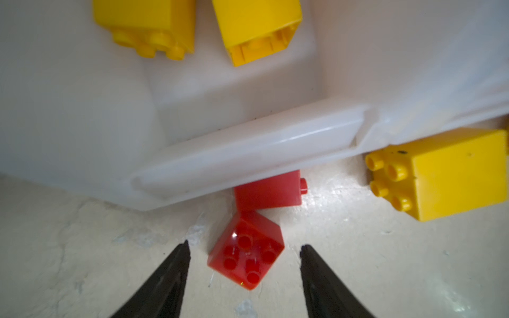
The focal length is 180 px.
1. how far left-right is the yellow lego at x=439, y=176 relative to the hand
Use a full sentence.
Centering the tool tip on the yellow lego at x=439, y=176 calls for a sideways translation of 85 mm right.
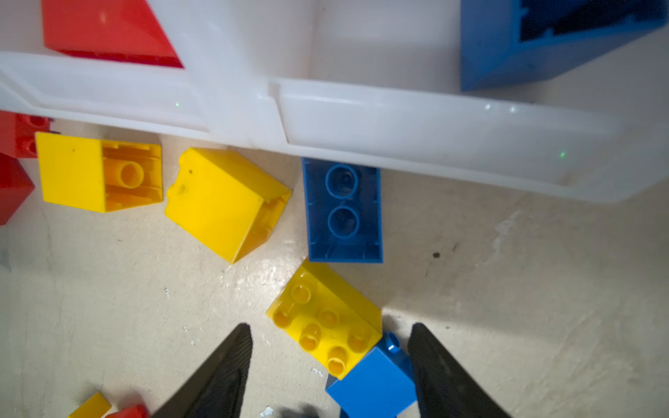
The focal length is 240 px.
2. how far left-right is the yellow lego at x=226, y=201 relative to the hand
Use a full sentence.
Centering the tool tip on the yellow lego at x=226, y=201 calls for a sideways translation of 44 mm left.
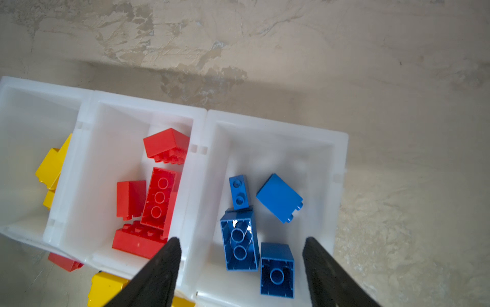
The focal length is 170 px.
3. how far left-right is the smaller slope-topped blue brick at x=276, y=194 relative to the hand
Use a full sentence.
Centering the tool tip on the smaller slope-topped blue brick at x=276, y=194 calls for a sideways translation of 35 mm right.
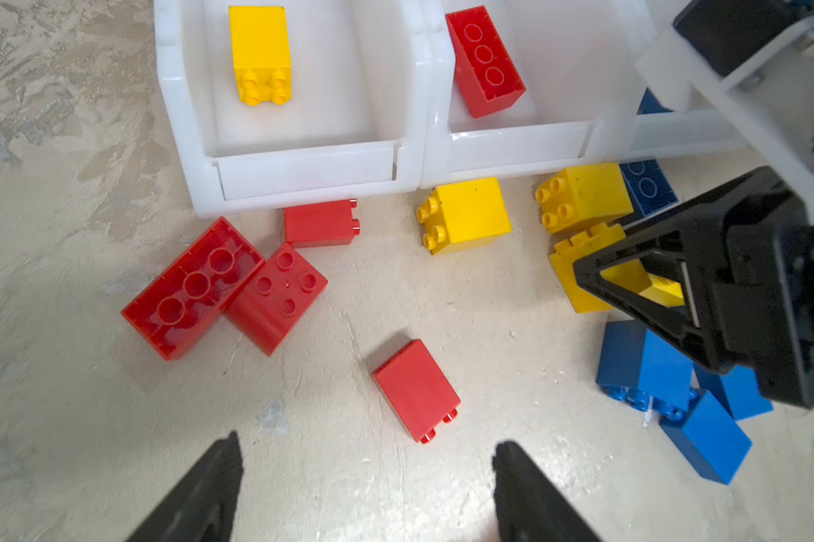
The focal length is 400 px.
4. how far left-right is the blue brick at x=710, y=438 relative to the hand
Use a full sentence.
Centering the tool tip on the blue brick at x=710, y=438 calls for a sideways translation of 195 mm right.
